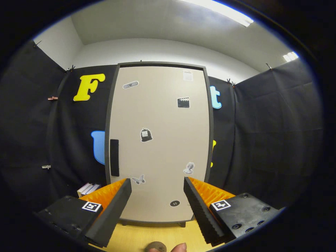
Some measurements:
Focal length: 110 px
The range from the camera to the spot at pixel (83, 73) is 0.730 metres.
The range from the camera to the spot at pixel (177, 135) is 0.373 metres.
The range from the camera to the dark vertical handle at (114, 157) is 0.341 metres.
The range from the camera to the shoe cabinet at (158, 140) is 0.366 metres.
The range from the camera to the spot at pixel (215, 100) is 1.023 metres.
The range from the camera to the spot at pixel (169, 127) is 0.374 metres.
